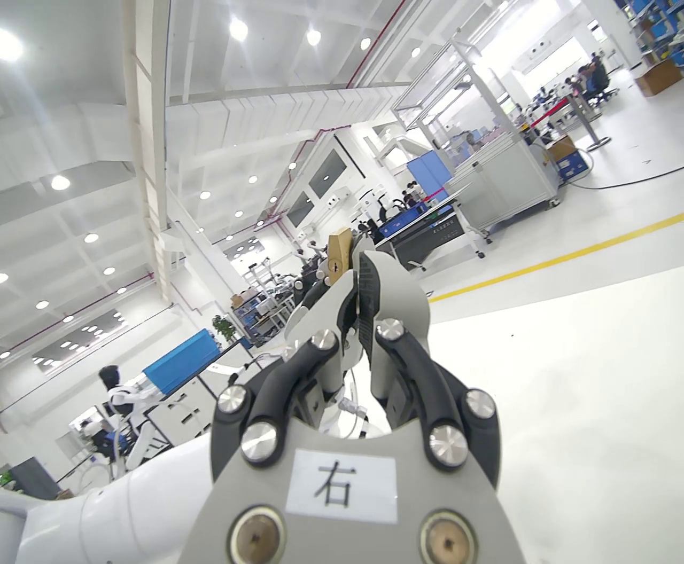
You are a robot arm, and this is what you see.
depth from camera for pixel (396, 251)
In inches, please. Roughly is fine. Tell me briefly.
From the lens, pixel (396, 251) is about 142 inches away.
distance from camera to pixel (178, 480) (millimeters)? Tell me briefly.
From where the picture was taken, pixel (178, 480) is about 305 millimeters away.
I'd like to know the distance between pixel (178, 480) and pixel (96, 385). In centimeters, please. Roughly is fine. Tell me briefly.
The 3D distance between pixel (178, 480) and pixel (96, 385) comes to 758 centimeters.
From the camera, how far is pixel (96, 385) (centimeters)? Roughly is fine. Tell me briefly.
The distance between the lens and pixel (96, 385) is 520 centimeters.
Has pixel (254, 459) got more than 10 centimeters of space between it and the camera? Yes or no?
No
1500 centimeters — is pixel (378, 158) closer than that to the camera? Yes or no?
Yes
